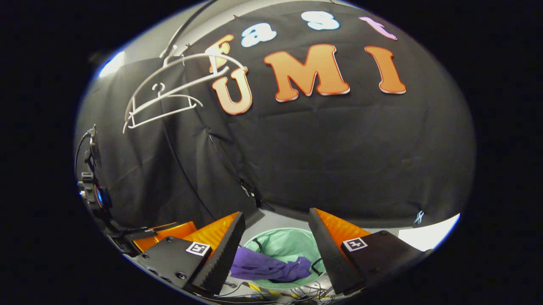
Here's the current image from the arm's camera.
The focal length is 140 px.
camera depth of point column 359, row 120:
529 mm
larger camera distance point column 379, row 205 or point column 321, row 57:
point column 379, row 205
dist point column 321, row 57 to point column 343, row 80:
163 mm
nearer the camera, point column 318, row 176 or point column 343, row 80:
point column 343, row 80
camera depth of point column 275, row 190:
1022 mm
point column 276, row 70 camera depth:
576 mm
